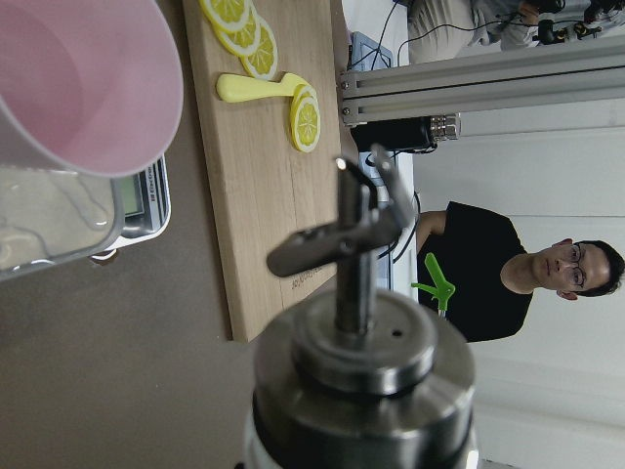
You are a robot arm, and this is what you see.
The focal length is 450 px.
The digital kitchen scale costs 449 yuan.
How far away does the spot at (352, 230) sit from the point where this was shot (meters)? Number only. 0.163
What depth would a depth sensor at the camera report for the seated person at (547, 275) (meters)? Number only. 1.444
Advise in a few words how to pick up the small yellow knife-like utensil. Grip it by its handle.
distance from camera to the spot at pixel (36, 332) (meters)? Number only. 0.256
In terms of depth, which comes first from the camera: the spot at pixel (97, 451) or the spot at pixel (52, 161)? spot at pixel (52, 161)
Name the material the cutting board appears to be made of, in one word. Wood
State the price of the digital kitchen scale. 449 yuan
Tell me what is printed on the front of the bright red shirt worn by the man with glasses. The man's shirt is black, not red, and no print is visible on it.
